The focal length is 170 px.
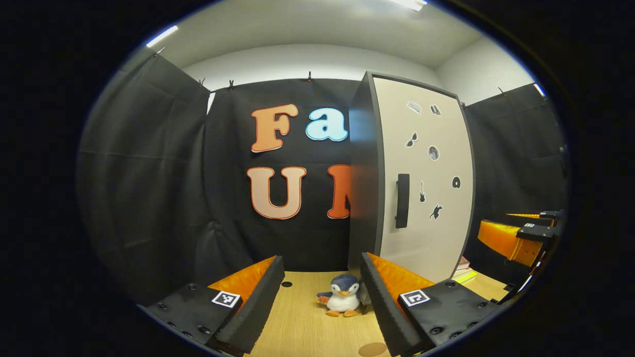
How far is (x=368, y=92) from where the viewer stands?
422 mm

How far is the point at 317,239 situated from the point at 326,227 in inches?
3.99

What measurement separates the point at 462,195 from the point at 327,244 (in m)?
0.721

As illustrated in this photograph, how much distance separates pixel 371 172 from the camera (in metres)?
0.441

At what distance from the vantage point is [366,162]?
1.599 feet

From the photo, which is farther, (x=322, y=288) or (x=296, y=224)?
(x=296, y=224)

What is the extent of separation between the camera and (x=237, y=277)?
94mm

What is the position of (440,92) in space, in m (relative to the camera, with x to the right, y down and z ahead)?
(0.459, -0.371, 0.407)

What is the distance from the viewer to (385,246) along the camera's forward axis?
0.381 meters

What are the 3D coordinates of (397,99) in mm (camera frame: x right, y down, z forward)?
(235, -266, 396)

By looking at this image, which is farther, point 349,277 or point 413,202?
point 349,277

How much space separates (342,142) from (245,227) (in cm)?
78.6

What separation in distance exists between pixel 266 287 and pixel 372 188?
15.52 inches

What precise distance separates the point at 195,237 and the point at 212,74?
1.375m

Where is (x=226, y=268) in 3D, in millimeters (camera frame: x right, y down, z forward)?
(-573, 634, 770)

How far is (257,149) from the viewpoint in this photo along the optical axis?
2.882 feet

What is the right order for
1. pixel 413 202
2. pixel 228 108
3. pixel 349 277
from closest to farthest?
pixel 413 202
pixel 349 277
pixel 228 108

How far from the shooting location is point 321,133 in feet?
2.938

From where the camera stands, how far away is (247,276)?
0.099 meters

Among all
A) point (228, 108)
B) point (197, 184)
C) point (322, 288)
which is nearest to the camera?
point (322, 288)

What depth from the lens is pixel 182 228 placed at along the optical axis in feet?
1.946

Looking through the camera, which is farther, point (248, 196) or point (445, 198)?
point (248, 196)

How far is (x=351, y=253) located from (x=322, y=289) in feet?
0.889
